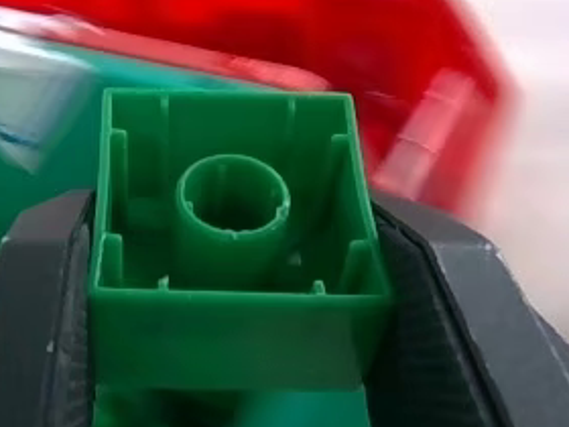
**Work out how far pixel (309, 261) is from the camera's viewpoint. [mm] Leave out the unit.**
104

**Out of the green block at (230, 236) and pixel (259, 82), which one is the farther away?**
pixel (259, 82)

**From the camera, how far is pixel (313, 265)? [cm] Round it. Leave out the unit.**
10

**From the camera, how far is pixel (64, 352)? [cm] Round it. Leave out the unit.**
7

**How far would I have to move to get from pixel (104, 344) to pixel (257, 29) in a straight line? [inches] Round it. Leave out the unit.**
10

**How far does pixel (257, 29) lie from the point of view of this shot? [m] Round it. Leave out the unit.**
0.32

